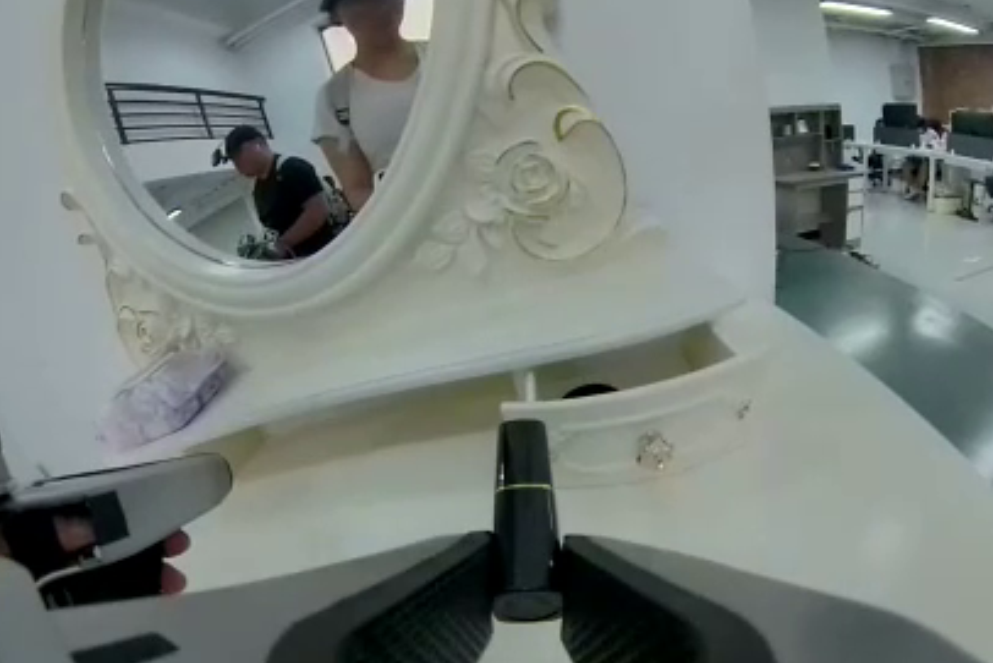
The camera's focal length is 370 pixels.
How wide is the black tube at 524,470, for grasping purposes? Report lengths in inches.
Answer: Best guess: 0.8 in.
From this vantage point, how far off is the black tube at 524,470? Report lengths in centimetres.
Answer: The depth is 12.2 cm.
